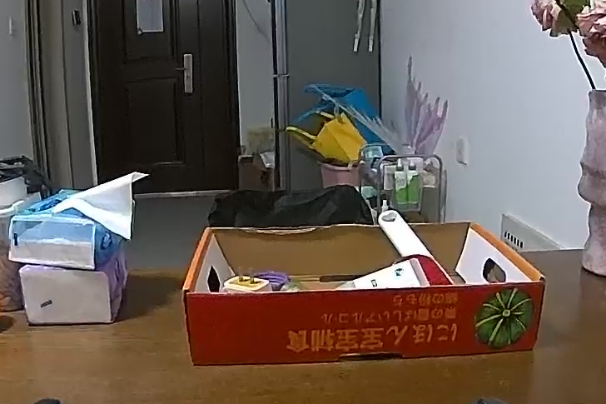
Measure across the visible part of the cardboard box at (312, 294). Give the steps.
Real span ≈ 32.3 cm
Endpoints: (183, 298), (543, 288)
Span in the image = √((543 - 183)² + (298 - 288)²) = 360 px
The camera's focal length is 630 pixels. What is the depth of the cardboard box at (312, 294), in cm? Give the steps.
Distance = focal length × real span / span in the image = 630 × 32.3 / 360 = 56.5 cm
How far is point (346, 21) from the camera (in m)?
3.078
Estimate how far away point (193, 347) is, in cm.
54.4
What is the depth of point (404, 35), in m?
2.653
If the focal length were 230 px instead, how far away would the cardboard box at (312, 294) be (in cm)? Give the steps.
Distance = focal length × real span / span in the image = 230 × 32.3 / 360 = 20.6 cm
